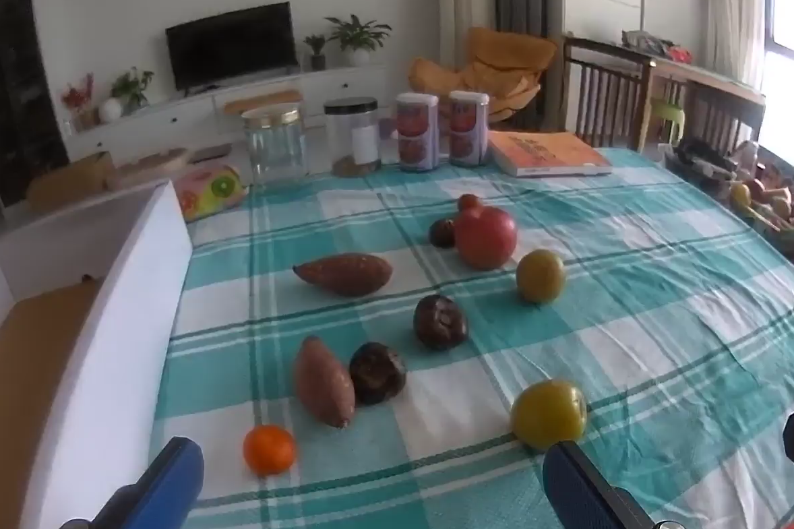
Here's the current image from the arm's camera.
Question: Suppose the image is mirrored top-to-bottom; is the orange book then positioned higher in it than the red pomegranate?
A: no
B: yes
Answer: A

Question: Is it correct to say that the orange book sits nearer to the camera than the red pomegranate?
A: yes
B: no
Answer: B

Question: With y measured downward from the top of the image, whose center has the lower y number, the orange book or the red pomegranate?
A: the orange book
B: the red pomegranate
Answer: A

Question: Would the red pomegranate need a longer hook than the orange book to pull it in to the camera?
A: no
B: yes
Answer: A

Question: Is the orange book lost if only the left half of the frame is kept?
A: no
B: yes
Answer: B

